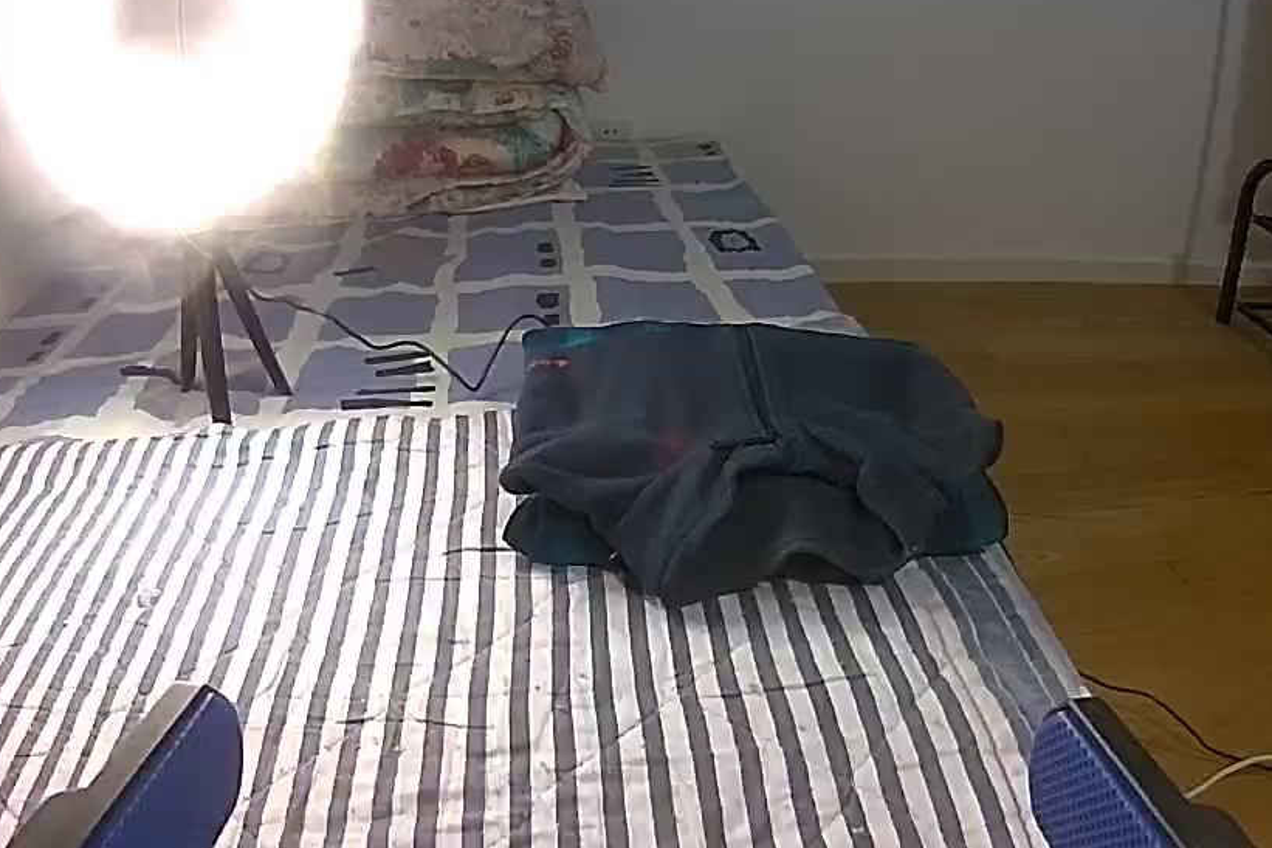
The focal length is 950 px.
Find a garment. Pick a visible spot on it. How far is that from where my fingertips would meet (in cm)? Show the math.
Where the fingertips would meet: at (633, 648), depth ≈ 12.9 cm
Garment: at (755, 461), depth ≈ 55.1 cm
Ahead = object depth − fingertip depth = 55.1 − 12.9 = 42.2 cm
Right of the fingertips ≈ 7.4 cm
Down from the fingertips ≈ 0.7 cm
Distance = √(ahead² + right² + down²) = √(42.2² + 7.4² + 0.7²) = 42.8 cm
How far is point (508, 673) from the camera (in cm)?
48.7
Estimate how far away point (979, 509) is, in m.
0.560
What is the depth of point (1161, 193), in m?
1.785
